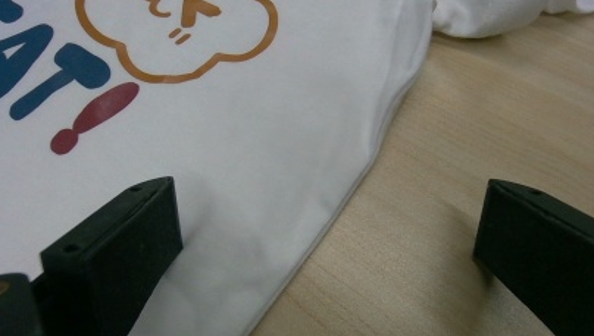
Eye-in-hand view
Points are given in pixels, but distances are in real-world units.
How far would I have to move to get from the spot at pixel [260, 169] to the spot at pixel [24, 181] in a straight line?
7.8 centimeters
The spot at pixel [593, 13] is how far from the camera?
14.5 centimeters
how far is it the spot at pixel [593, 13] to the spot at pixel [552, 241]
14.4 centimeters
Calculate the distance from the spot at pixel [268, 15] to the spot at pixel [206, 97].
4.9 centimeters
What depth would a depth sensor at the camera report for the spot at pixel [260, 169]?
10.7 centimeters
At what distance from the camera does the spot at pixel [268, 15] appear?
13.9 centimeters
